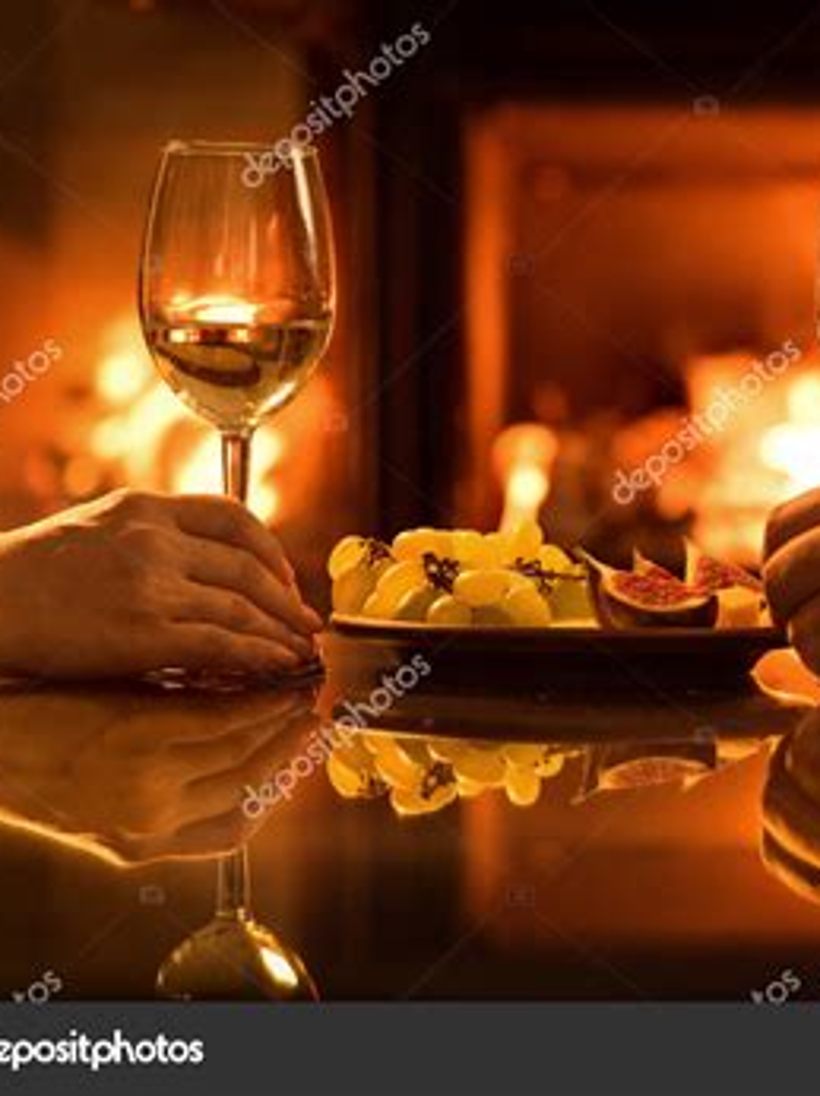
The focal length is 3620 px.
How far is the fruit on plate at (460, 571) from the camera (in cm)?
155.1
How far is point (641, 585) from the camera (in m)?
1.504
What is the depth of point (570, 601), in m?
1.557
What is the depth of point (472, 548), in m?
1.564
